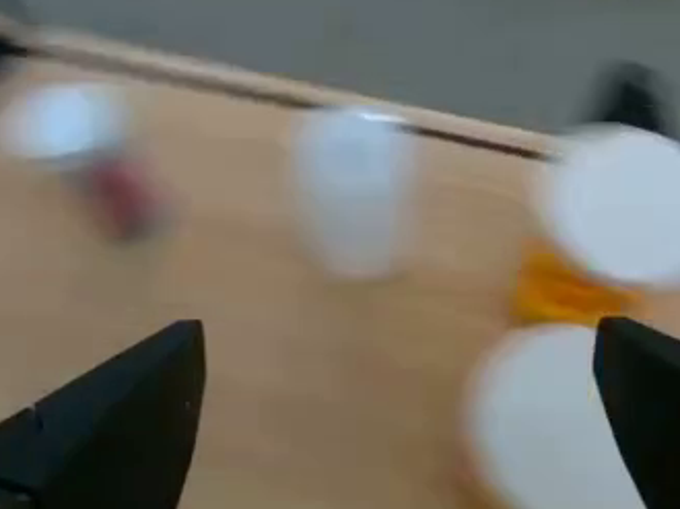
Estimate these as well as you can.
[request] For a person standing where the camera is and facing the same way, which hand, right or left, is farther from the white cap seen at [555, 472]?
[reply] Left
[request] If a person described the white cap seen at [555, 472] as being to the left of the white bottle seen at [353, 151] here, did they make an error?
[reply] Yes
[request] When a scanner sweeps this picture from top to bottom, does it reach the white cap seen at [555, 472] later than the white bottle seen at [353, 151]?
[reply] Yes
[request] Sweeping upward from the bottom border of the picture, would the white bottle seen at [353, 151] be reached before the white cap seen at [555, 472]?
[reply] No
